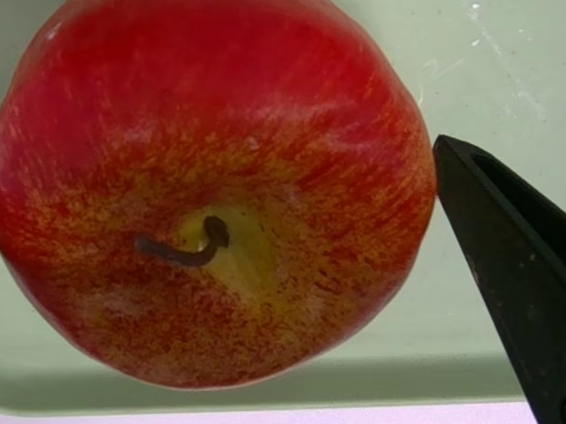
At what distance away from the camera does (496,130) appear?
166 millimetres

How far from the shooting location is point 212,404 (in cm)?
18.8

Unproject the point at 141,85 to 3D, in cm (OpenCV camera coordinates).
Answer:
(-1.9, -1.7, 7.7)

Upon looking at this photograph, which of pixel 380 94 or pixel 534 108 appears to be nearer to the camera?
pixel 380 94

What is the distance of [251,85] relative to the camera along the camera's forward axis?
0.079m

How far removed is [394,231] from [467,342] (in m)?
0.119

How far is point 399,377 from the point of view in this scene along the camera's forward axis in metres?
0.200

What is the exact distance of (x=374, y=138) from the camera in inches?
3.44

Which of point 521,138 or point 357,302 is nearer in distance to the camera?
point 357,302

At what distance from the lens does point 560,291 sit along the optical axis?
92 millimetres

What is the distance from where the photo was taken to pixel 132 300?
93 mm

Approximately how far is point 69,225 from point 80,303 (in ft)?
0.050

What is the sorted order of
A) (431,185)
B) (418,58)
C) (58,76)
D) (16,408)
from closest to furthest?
1. (58,76)
2. (431,185)
3. (418,58)
4. (16,408)

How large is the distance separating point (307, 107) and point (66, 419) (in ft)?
0.533

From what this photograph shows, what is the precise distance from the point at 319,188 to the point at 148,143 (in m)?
0.026

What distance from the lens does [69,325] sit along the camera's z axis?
0.094m

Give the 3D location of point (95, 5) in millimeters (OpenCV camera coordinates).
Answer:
(-27, -31, 82)

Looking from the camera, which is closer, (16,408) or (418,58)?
(418,58)

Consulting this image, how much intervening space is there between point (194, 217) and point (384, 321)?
0.117 m

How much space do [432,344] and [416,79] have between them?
8.8 centimetres

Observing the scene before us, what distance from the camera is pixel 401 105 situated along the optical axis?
91 millimetres

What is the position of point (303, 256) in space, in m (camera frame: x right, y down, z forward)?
(0.003, 0.007, 0.095)

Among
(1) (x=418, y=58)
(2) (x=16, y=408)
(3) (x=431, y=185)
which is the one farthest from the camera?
(2) (x=16, y=408)
